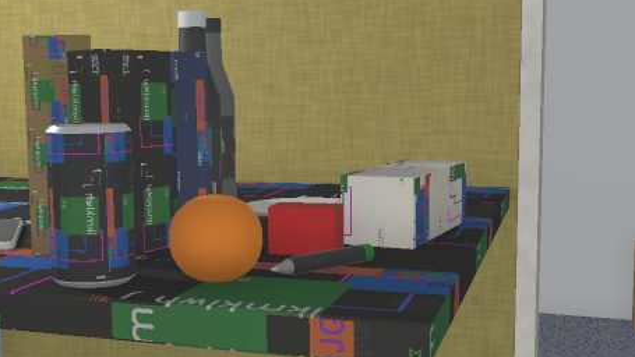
Of the block at x=304, y=228 and the spot at x=60, y=176, the one in front from the camera's view is the spot at x=60, y=176.
The camera is separated from the spot at x=158, y=207 by 32.3 inches.
The box at x=402, y=202 sits 32.7 inches from the camera.
From the camera, the spot at x=328, y=188 is more distant than the spot at x=108, y=158 by 26.1 inches.
The estimated distance from the spot at x=60, y=128 to the spot at x=60, y=176 is 1.4 inches.
Looking through the camera, the marker at x=325, y=260 is about 28.8 inches away.
Comparing how far the spot at x=60, y=128 and the spot at x=127, y=34 are from the camera, the nearer is the spot at x=60, y=128.
